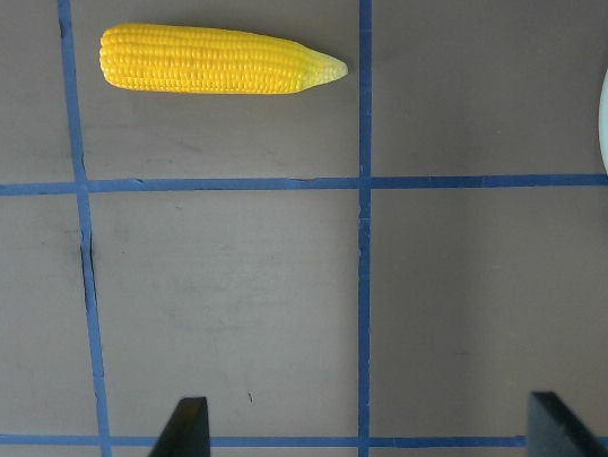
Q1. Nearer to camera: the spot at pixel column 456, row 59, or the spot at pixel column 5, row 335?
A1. The spot at pixel column 456, row 59

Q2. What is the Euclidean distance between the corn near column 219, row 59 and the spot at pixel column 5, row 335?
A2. 318 mm

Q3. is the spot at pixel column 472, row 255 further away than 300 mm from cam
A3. Yes

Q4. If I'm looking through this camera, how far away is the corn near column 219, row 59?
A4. 376 mm

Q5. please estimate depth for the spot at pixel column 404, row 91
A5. 416 mm

